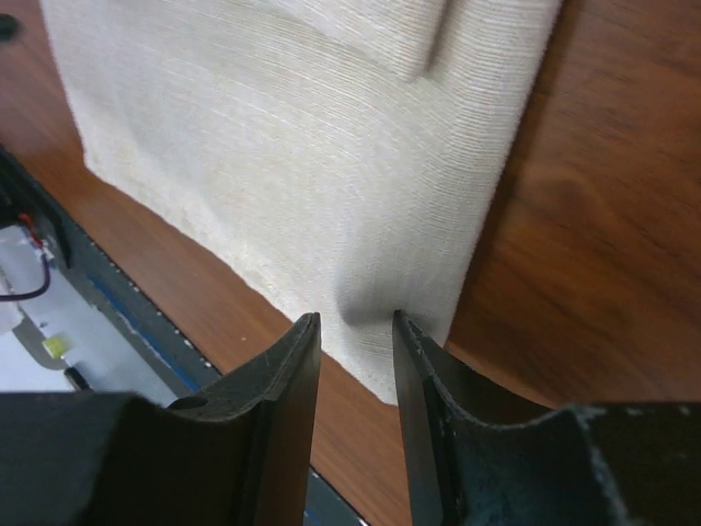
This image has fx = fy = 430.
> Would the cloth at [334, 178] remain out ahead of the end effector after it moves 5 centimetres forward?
No
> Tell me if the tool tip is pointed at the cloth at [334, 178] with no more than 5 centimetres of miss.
Yes
